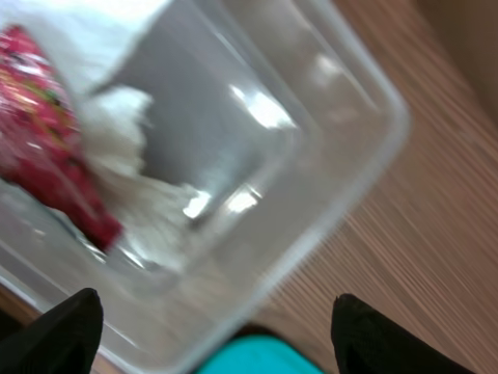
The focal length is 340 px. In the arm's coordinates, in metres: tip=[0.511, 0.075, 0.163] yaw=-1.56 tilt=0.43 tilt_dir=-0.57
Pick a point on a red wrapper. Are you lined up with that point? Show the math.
Red wrapper: at (16, 129)
Going straight down, the gripper lands at: (169, 218)
Error right in the image: about -0.088 m
Error up in the image: about 0.056 m
Image right, in the arm's axes = (cos(yaw), sin(yaw)) = (cos(-1.56), sin(-1.56)) = (0.011, -1.000)
Image up, in the arm's axes = (-sin(yaw), cos(yaw)) = (1.000, 0.011)
Move = error right * image right + error up * image up = -0.088 * (0.011, -1.000) + 0.056 * (1.000, 0.011) = (0.055, 0.089) m
Target = tip + move = (0.511, 0.075) + (0.055, 0.089) = (0.566, 0.164) m
Length of the move = sqrt(0.055^2 + 0.089^2) = 0.105 m
Lined up (within 0.02 m)? 0.105 >= 0.02, so no
